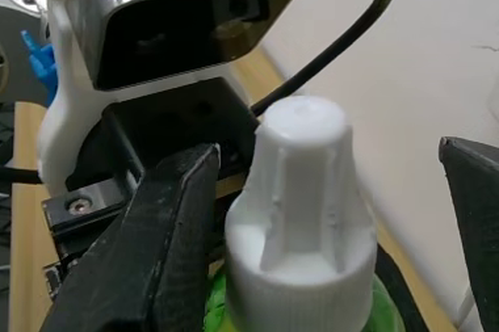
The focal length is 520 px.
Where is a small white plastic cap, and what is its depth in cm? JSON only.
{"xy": [298, 225], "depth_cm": 8.3}
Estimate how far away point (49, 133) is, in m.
0.139
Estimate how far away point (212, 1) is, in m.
0.099
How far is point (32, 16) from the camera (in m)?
0.183
